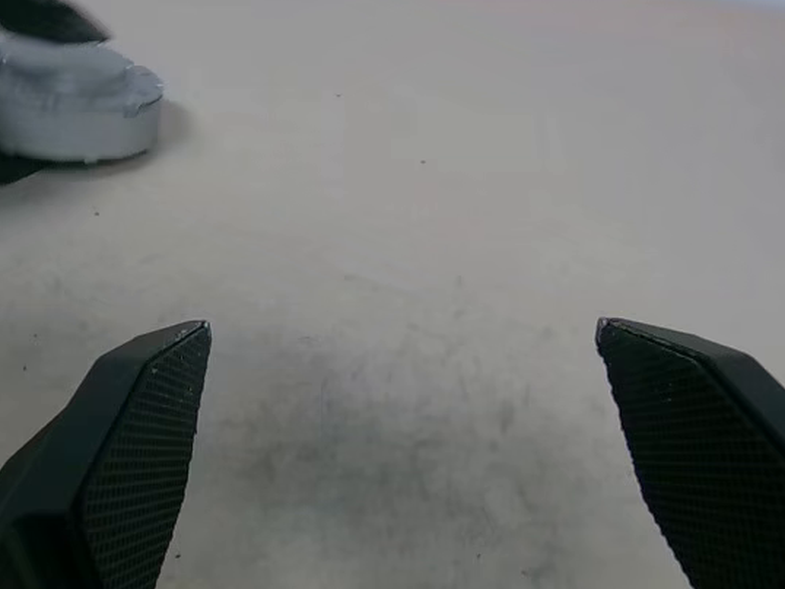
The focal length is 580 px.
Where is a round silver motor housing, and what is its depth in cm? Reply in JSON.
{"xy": [47, 101], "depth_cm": 23.8}
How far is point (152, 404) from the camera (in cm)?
7.6
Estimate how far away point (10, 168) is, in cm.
25.0
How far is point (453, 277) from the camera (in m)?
0.246
